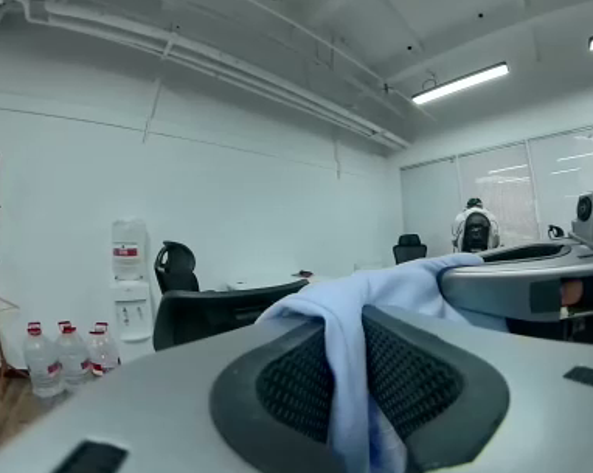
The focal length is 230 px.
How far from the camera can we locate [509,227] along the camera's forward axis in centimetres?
233.4

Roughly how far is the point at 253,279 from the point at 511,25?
3.978 meters

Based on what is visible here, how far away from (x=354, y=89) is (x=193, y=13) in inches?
97.88

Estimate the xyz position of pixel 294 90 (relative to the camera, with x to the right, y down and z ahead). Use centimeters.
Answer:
(-7.3, -146.8, 210.7)

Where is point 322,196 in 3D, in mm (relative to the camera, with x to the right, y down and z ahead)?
(324, -520, 2993)

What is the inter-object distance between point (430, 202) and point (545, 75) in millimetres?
2646

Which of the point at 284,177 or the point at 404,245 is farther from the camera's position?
the point at 404,245

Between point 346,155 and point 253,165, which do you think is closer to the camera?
point 253,165

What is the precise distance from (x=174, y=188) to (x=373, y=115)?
9.871ft

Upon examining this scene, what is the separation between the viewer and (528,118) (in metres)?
1.917

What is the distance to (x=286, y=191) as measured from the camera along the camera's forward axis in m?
2.686

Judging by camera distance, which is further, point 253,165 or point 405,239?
point 405,239

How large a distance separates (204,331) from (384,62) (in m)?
3.688

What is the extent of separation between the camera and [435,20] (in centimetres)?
169.4

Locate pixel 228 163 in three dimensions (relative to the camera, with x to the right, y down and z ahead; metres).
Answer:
(-0.698, -0.714, 2.300)

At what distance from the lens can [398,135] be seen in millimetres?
3412

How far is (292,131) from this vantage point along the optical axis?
2746mm

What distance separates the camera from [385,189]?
3.848 metres

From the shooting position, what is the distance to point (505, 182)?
2.319 metres

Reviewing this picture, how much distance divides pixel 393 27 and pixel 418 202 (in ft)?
8.715

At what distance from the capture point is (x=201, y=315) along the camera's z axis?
17.25 inches
